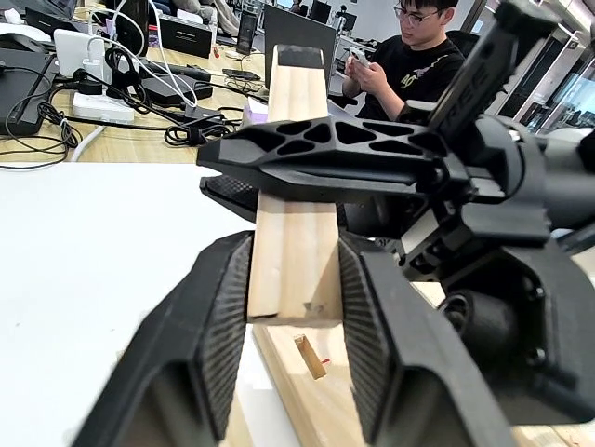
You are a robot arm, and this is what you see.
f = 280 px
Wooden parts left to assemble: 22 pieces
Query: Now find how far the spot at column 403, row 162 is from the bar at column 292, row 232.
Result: It comes to 2.0 in.
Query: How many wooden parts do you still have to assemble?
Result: 22 pieces
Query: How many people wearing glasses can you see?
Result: I can see one person wearing glasses.
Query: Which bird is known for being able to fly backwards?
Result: The hummingbird is known for being able to fly backwards.
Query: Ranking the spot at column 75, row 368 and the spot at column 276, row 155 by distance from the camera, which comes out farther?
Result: The spot at column 75, row 368 is further.
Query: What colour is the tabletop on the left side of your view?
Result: The tabletop on the left is white.
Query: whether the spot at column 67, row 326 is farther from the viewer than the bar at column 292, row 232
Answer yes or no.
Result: Yes.
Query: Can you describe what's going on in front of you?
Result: A long piece of light wood is held between my gripper's fingers, and another black robotic gripper is gripping it too. Below is a white work surface with another wooden piece that has a slot cut in it. Behind that are a desk cluttered with cables and electronics and a person looking down at something in their hands.
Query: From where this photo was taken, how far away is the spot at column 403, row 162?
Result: I'd estimate 4.2 in.
